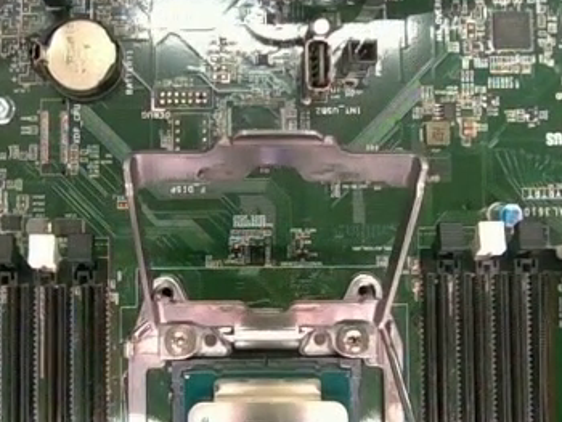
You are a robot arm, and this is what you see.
Estimate how far from the lens the spot at <283, 199> is. I need it in cm.
About 18.0 centimetres
Farther one, the spot at <347, 154> or the green circuit board @ <211, 84>?
The green circuit board @ <211, 84>
Is the spot at <445, 207> at less than 8 centimetres from the camera? True or false?
False
The cpu cover @ <211, 169>: less than 30 centimetres from camera? True or false?
True
